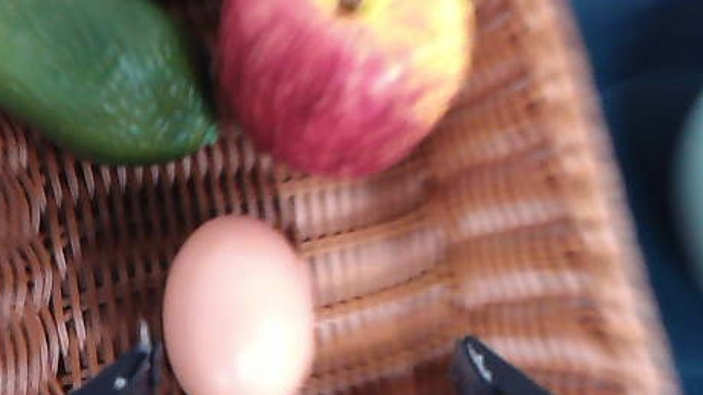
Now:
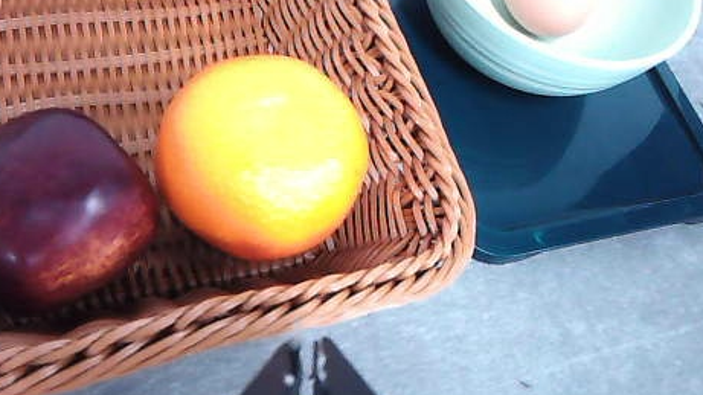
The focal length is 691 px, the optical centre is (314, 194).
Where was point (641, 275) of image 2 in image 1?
out of view
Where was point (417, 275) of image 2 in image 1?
out of view
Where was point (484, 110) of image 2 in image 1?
out of view
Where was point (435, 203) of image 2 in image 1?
out of view
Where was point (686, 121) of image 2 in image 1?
out of view
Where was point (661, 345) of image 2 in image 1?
out of view
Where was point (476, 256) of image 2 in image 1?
out of view
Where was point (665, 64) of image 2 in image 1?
out of view
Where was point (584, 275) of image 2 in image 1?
out of view
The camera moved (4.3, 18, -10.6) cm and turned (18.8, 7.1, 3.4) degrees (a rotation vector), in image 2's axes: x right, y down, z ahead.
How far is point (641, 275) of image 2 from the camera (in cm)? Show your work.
Match in image 1: out of view, so can't triangulate
Estimated depth: about 33.1 cm
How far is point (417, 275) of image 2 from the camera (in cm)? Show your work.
Match in image 1: out of view, so can't triangulate
Estimated depth: about 23.2 cm
